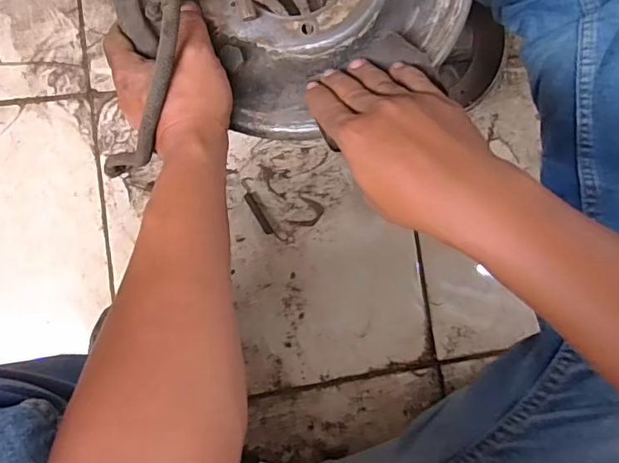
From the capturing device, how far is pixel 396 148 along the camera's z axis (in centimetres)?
30.3

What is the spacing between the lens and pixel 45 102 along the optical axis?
0.607m

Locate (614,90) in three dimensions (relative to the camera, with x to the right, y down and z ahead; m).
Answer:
(0.256, -0.123, 0.465)

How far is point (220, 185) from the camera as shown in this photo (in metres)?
0.335

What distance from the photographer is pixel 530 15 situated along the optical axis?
0.522 m

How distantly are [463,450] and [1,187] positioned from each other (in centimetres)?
56.2

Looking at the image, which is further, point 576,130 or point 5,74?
point 5,74

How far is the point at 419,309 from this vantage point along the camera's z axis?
736mm

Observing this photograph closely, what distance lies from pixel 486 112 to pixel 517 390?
456mm

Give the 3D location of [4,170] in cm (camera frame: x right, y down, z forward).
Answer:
(-37.6, -7.5, 60.3)

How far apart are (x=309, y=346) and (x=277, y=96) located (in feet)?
1.314

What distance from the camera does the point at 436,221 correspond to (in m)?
0.293

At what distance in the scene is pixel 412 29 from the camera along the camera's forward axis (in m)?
0.397

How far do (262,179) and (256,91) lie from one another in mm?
294

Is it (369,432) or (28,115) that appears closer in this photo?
(28,115)

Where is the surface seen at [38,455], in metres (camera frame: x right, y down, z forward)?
(-0.120, 0.097, 0.230)

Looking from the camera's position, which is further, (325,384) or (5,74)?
(325,384)

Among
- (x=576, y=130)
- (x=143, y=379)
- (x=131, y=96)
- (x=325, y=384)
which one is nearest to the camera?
(x=143, y=379)

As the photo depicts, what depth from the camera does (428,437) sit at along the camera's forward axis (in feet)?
1.409

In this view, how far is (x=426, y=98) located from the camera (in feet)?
1.070

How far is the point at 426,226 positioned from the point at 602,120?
0.260m

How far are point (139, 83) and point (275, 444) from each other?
510 mm

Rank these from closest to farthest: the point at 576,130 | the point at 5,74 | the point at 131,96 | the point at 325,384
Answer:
the point at 131,96 < the point at 576,130 < the point at 5,74 < the point at 325,384
